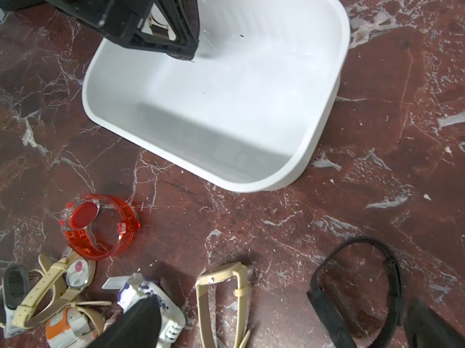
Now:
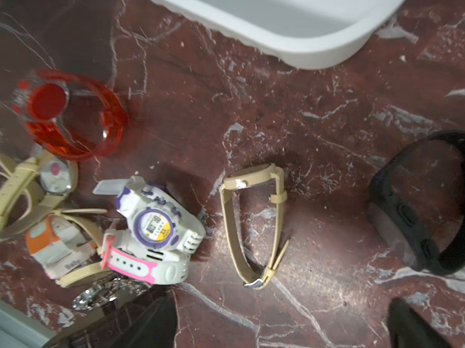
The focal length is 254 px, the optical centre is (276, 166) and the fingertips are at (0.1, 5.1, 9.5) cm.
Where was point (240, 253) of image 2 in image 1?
[212, 344]
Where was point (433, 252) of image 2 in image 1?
[347, 342]
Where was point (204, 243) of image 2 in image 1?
[184, 333]
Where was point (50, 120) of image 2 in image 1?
[83, 228]
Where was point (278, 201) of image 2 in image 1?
[239, 295]
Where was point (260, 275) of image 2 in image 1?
out of view
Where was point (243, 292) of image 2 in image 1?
out of view
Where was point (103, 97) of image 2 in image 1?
[121, 211]
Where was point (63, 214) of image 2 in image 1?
[77, 306]
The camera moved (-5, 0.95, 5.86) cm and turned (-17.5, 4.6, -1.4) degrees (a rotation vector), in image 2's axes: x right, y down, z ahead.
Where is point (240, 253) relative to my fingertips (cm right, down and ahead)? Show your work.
In image 1: (212, 344)
Lens distortion: small
With the camera's turn undone = (212, 344) rotated by (17.5, -4.6, 1.4) degrees = (198, 247)
Parallax in x = 198 - 240 = -42 px
Pixels from centre = 198 - 276 = -78 px
Depth = (focal length * move right - pixels from centre * move ahead) / parallax = (254 * (-5) - (-78) * 5.86) / (-42) = (-1270 - (-457.08)) / (-42) = -812.92 / (-42) = 19.4 cm
Right of the camera: about -2.8 cm
Down from the camera: about 6.2 cm
Offset = (right, down, depth) - fingertips = (-2.8, 6.2, 19.4) - (0.1, 5.1, 9.5) = (-2.9, 1.1, 9.9) cm
Between the fingers? no
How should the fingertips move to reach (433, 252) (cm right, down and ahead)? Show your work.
In image 1: (347, 342)
Lens distortion: small
With the camera's turn undone = (347, 342) rotated by (17.5, -4.6, 1.4) degrees = (314, 244)
Parallax in x = 314 - 433 = -119 px
Pixels from centre = 314 - 276 = 38 px
Depth = (focal length * move right - pixels from centre * move ahead) / parallax = (254 * (-5) - 38 * 5.86) / (-119) = (-1270 - 222.68) / (-119) = -1492.68 / (-119) = 12.5 cm
Right of the camera: about 7.8 cm
Down from the camera: about 3.9 cm
Offset = (right, down, depth) - fingertips = (7.8, 3.9, 12.5) - (0.1, 5.1, 9.5) = (7.7, -1.2, 3.0) cm
Between the fingers? no
